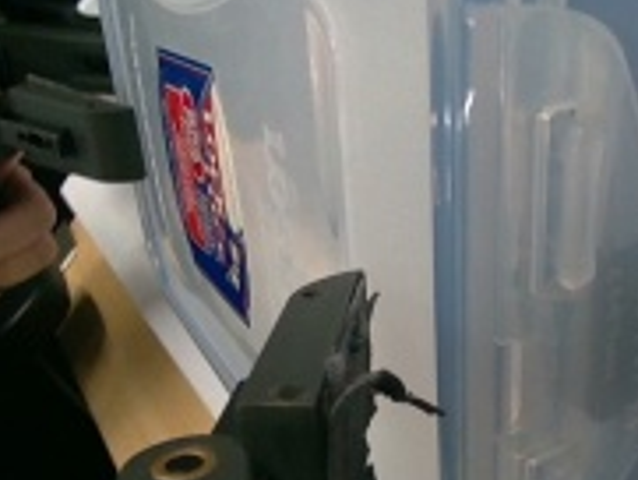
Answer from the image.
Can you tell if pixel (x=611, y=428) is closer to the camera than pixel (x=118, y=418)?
Yes
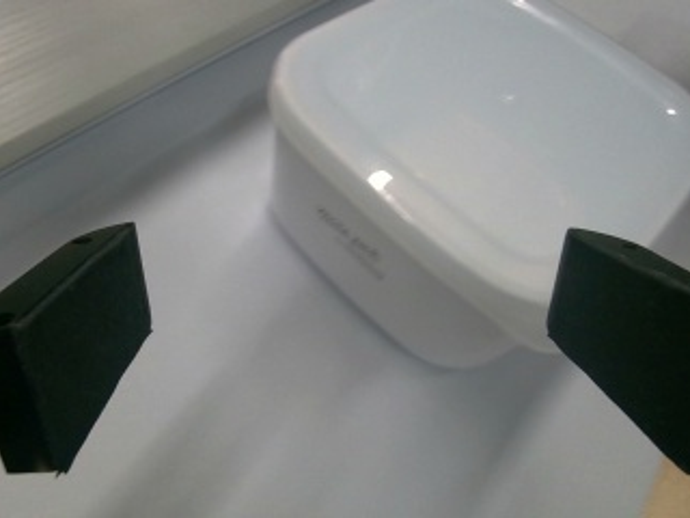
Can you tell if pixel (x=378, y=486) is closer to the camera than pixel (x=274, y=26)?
Yes
